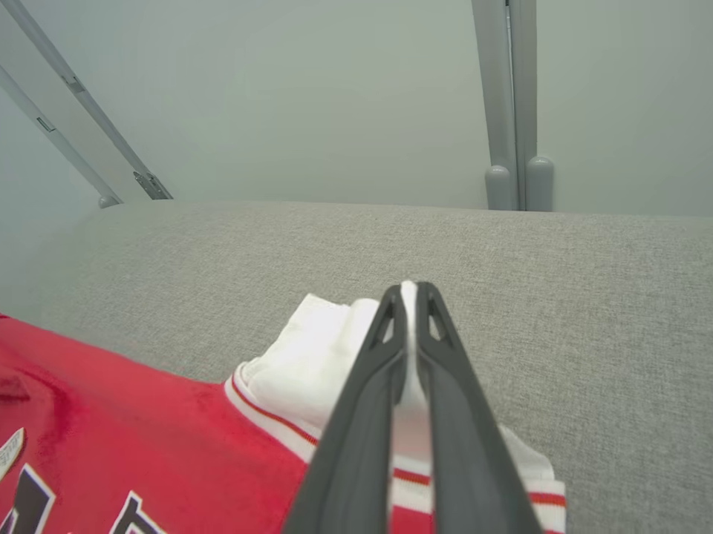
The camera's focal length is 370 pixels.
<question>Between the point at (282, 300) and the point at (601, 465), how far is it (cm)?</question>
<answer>Approximately 20.8 cm.</answer>
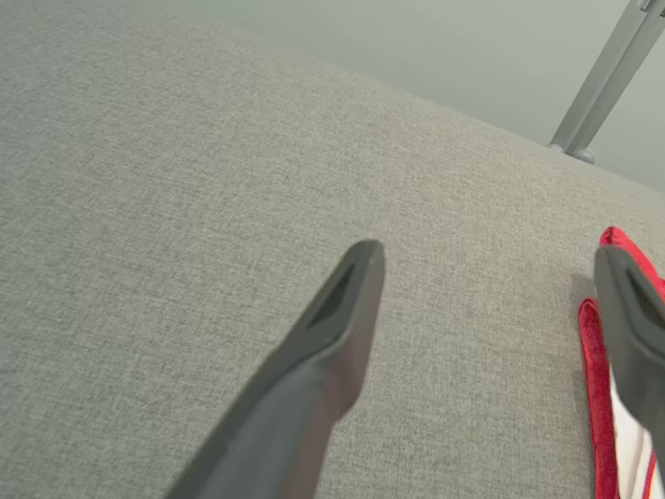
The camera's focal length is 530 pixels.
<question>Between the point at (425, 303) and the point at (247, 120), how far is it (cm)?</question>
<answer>Approximately 16.0 cm.</answer>
